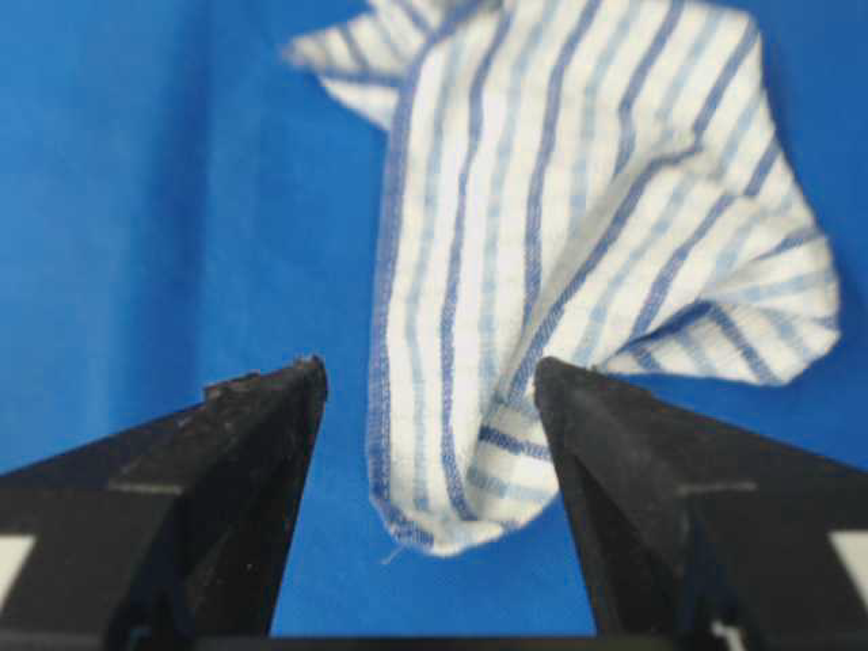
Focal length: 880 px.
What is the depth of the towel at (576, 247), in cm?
29.7
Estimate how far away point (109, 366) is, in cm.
29.0
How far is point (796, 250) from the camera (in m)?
0.285
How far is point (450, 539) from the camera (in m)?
0.266
